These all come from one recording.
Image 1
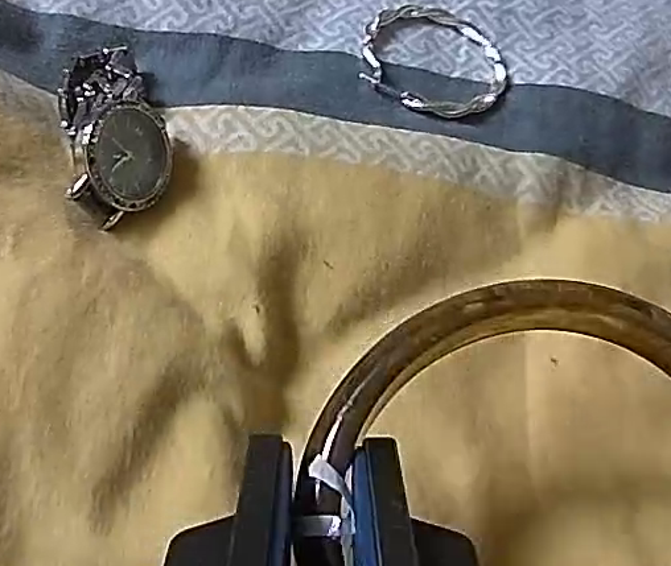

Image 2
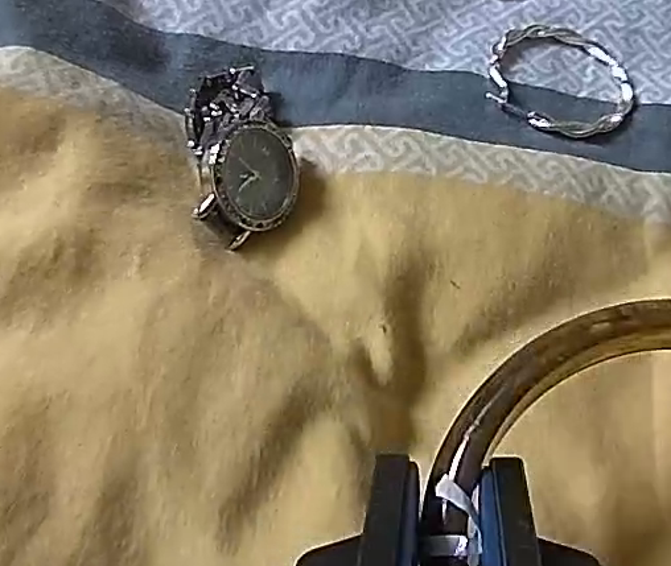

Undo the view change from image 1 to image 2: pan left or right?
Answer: right
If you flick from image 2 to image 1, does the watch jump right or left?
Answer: left
